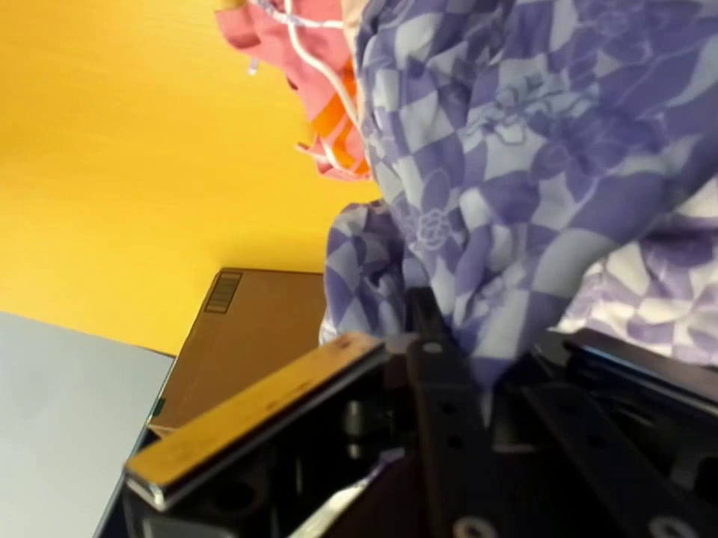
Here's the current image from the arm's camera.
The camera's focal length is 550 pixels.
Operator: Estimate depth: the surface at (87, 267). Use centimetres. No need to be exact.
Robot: Estimated at 100 centimetres.
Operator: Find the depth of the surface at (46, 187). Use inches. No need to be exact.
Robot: Depth: 32 inches.
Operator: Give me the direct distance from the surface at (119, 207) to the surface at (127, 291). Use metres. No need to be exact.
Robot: About 0.28 metres.
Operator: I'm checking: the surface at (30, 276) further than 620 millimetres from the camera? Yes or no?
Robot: Yes.
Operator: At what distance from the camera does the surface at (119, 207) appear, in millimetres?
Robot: Looks like 822 millimetres.
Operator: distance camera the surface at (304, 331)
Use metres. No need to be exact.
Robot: Looks like 0.77 metres.
